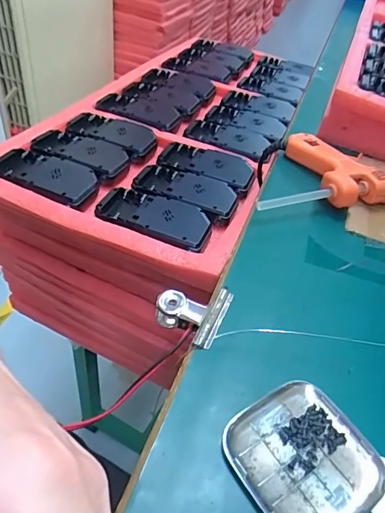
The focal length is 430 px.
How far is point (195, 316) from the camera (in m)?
0.281
